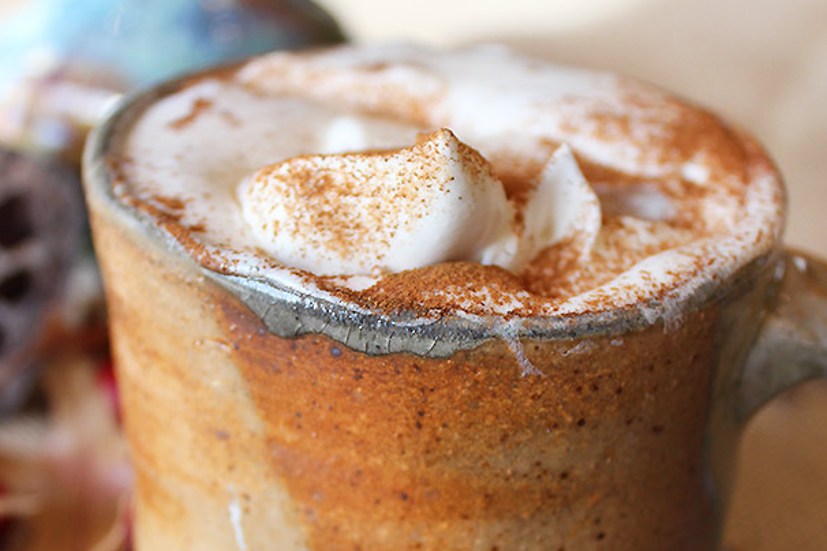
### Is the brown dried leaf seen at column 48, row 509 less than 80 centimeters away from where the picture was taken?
yes

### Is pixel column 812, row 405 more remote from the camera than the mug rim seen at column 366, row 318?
yes

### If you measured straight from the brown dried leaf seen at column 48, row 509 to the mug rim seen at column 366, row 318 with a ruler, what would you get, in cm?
About 12.8 centimeters.

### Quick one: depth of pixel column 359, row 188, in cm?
About 24.8 centimeters from the camera.

